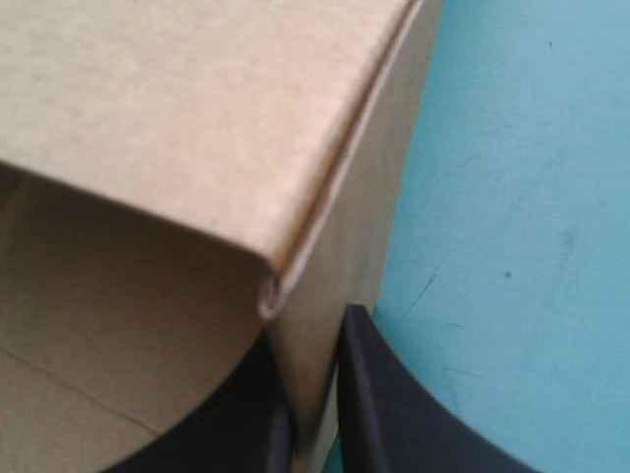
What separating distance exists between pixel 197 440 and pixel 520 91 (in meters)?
0.296

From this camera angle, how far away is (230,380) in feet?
0.280

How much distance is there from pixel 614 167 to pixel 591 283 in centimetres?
7.1

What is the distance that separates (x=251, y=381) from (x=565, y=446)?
7.13 inches

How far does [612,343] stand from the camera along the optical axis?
22.4cm

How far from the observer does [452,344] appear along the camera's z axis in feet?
0.781

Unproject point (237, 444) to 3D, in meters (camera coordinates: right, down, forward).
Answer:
(-0.010, 0.027, 0.066)

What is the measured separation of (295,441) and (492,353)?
159 millimetres

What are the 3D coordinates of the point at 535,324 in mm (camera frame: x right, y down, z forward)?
(104, 41, 235)

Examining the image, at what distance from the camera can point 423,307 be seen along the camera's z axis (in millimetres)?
249

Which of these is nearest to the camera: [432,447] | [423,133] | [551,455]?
[432,447]

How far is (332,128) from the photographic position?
0.234 feet

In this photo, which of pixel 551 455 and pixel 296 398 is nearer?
pixel 296 398

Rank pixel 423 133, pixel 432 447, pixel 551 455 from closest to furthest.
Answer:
1. pixel 432 447
2. pixel 551 455
3. pixel 423 133

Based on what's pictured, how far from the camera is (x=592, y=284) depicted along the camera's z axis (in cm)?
23.8

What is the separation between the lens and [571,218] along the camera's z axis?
0.837 ft

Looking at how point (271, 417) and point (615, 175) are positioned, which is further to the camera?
point (615, 175)

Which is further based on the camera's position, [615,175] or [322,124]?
[615,175]

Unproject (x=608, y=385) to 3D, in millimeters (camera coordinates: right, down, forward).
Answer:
(127, 64, 217)

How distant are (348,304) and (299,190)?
0.188ft

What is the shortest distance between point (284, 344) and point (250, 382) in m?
0.014

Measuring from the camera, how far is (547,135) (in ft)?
0.922

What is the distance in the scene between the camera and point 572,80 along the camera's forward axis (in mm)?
295
